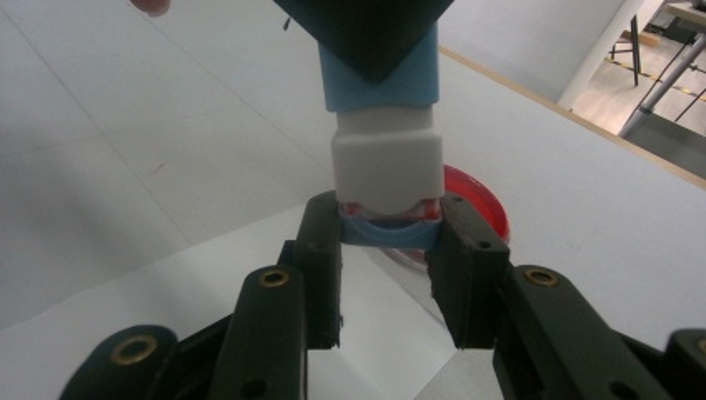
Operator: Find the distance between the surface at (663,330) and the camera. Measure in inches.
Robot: The distance between the lens and the surface at (663,330) is 7.3 inches.
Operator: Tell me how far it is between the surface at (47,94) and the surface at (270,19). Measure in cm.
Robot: Measured in 3D, the distance from the surface at (47,94) to the surface at (270,19) is 23.8 centimeters.
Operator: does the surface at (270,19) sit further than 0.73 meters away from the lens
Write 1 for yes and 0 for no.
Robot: 0
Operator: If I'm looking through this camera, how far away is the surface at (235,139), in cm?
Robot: From where the picture was taken, the surface at (235,139) is about 22.1 centimeters away.
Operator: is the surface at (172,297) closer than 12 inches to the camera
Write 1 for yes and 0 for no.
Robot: 1
